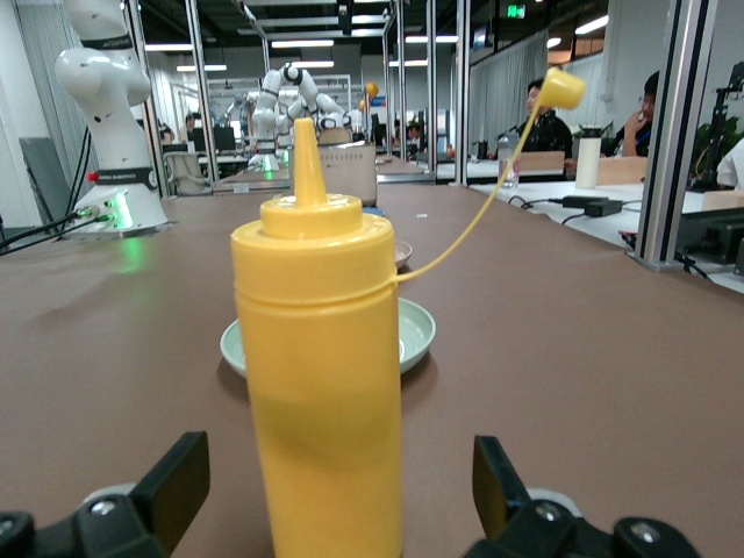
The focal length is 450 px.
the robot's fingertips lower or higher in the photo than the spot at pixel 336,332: Lower
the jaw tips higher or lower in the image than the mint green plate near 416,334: Lower
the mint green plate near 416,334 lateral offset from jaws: Right 5.4 cm
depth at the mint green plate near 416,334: 43.4 cm
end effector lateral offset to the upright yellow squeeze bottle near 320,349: Left 0.8 cm
